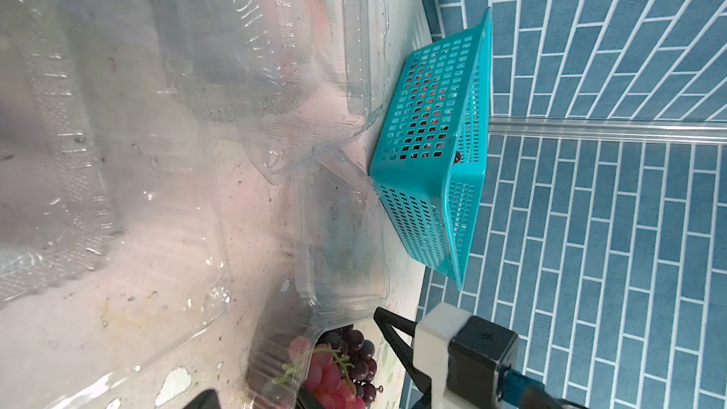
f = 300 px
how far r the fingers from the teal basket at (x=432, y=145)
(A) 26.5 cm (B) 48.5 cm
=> A
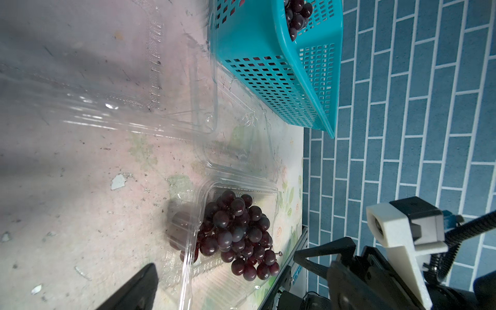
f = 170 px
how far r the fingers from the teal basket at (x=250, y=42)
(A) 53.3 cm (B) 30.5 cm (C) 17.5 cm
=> C
